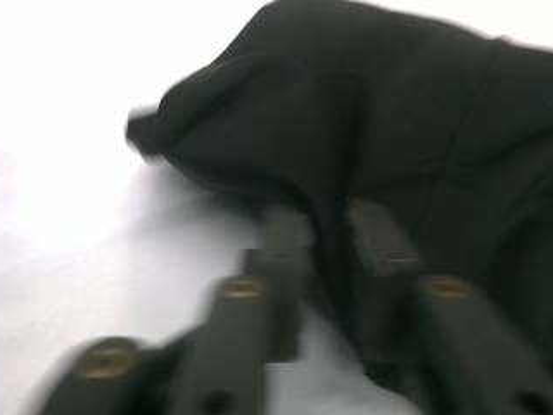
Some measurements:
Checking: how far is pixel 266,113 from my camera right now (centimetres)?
roughly 10.4 centimetres
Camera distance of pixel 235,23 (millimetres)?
roughly 180 millimetres
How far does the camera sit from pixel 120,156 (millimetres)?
roughly 135 millimetres
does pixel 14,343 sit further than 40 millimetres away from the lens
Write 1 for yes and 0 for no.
1
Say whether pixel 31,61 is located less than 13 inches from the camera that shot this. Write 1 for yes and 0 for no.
1
